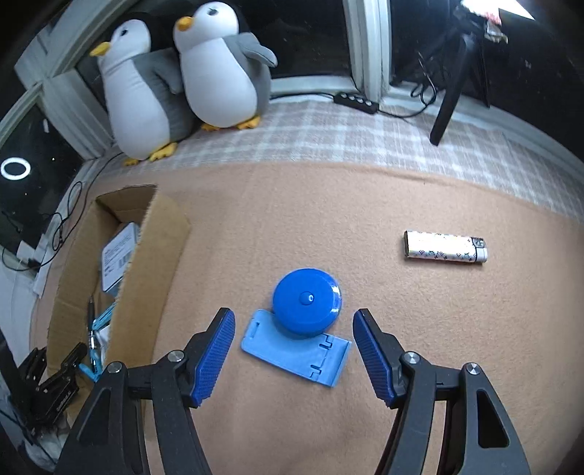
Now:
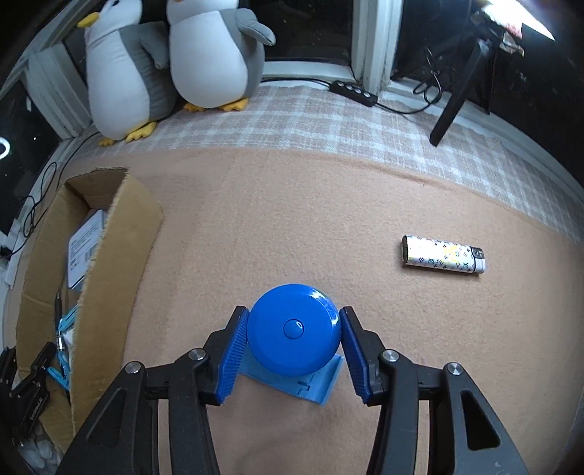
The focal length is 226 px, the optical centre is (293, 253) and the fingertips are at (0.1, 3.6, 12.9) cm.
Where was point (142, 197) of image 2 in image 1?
[171, 209]
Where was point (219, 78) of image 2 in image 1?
[231, 99]
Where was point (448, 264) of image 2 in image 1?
[449, 255]
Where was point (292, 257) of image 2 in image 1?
[304, 256]
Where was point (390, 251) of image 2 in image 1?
[392, 246]
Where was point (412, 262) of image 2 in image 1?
[413, 254]
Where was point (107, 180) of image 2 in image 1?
[137, 196]
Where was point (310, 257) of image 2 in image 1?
[320, 254]
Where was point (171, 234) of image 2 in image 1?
[197, 241]
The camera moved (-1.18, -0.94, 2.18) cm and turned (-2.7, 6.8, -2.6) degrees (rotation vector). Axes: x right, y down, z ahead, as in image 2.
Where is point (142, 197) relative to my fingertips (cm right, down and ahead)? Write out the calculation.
In image 1: (171, 209)
Lens distortion: too large to triangulate
Depth by eye: about 14.7 cm
Right of the camera: about -12.0 cm
Down from the camera: about -4.5 cm
Offset = (right, down, depth) - fingertips = (-12.0, -4.5, 14.7) - (0.1, 3.6, 12.9) = (-12.1, -8.1, 1.8) cm
Is that point where the fingertips would close? no
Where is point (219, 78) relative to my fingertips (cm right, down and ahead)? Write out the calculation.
In image 1: (231, 99)
Lens distortion: too large to triangulate
Depth by eye: about 19.6 cm
Right of the camera: about -8.7 cm
Down from the camera: about -20.8 cm
Offset = (right, down, depth) - fingertips = (-8.7, -20.8, 19.6) - (0.1, 3.6, 12.9) = (-8.8, -24.4, 6.7) cm
Is that point where the fingertips would close? no
